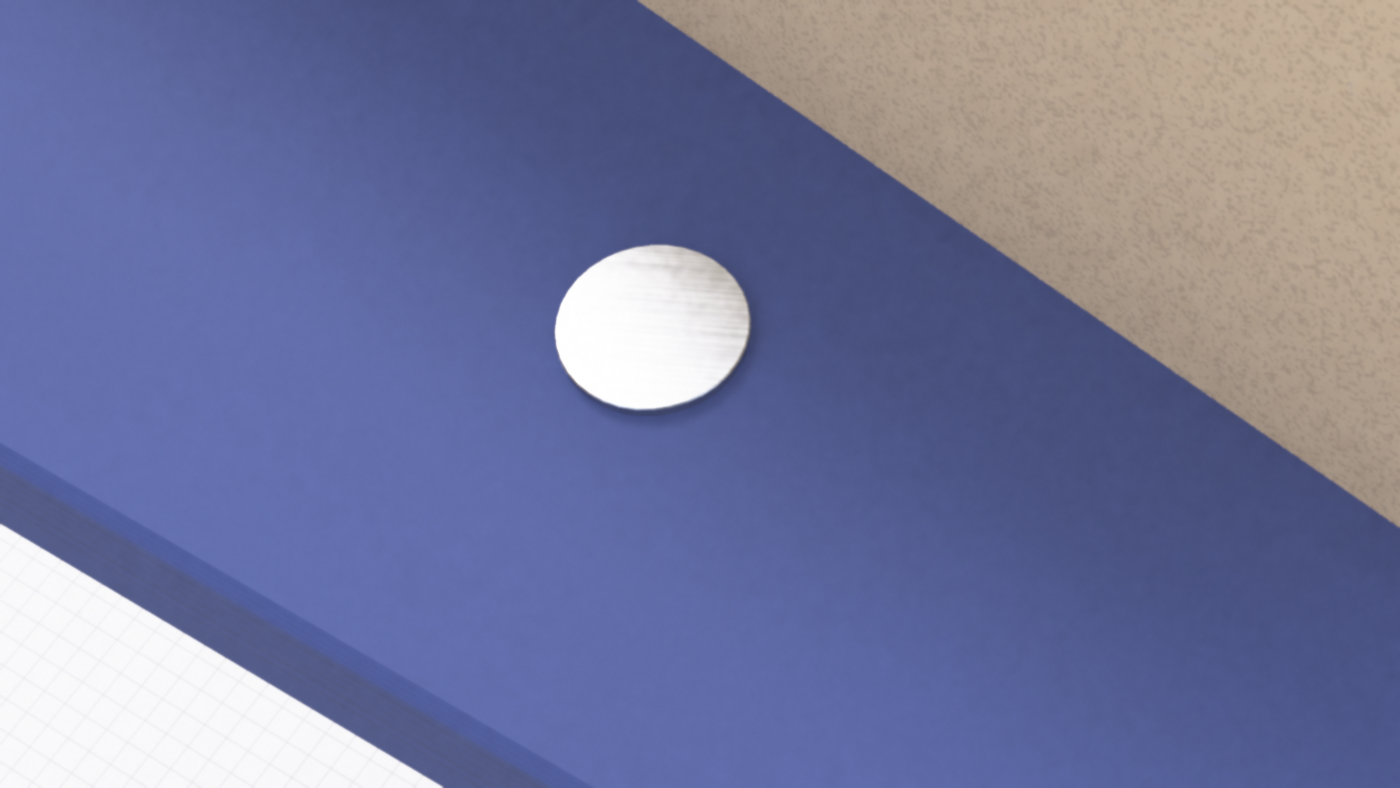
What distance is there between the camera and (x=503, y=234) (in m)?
0.374

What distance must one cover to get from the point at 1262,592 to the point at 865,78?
0.275ft

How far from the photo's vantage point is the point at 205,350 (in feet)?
1.208

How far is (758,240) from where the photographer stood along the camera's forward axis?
1.211ft

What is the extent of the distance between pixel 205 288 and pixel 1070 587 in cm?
12.4

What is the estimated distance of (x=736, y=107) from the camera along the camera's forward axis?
0.381 m

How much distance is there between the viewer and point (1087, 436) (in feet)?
1.144

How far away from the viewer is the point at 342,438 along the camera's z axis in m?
0.359

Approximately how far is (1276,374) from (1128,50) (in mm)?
49

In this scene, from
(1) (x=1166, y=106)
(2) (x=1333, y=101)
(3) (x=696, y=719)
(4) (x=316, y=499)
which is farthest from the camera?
(4) (x=316, y=499)

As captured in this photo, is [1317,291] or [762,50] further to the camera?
[762,50]

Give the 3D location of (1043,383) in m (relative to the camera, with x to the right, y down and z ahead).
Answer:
(0.044, -0.001, 0.353)

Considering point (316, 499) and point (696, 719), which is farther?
point (316, 499)

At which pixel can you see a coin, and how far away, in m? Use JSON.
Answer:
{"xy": [653, 330], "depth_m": 0.361}

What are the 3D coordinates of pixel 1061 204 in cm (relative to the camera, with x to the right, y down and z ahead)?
(4.5, -2.4, 34.4)

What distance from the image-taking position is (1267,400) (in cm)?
34.0

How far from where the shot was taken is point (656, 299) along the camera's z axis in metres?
0.363

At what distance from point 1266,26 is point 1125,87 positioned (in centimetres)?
3.0
